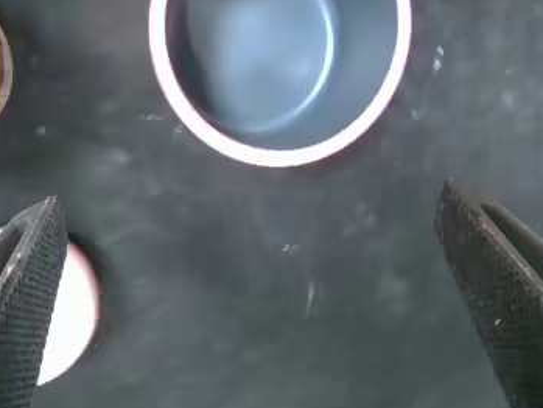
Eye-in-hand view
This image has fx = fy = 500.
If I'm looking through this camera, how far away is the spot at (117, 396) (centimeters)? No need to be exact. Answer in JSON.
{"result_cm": 24}
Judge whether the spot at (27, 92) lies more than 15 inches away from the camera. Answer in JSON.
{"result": false}
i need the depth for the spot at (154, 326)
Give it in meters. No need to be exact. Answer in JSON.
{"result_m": 0.24}
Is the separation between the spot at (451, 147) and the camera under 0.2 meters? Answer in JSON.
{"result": false}
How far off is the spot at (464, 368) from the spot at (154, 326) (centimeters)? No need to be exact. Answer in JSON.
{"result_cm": 18}
